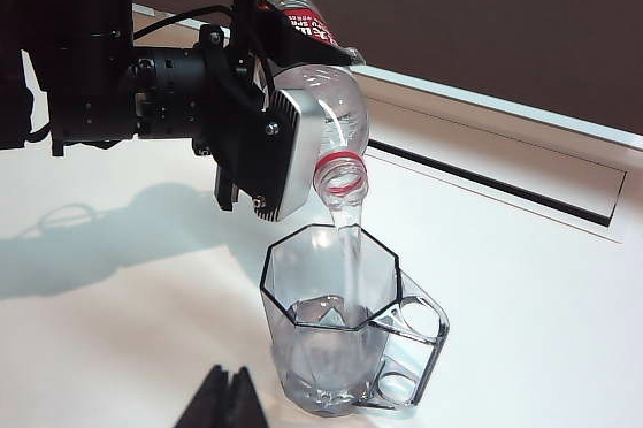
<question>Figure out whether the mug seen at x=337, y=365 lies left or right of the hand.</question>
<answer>right</answer>
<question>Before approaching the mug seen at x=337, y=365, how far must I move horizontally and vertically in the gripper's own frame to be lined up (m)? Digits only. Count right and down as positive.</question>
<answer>(0.038, 0.160)</answer>
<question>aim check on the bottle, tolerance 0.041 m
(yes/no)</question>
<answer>no</answer>
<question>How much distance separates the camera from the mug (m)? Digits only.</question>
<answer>0.296</answer>
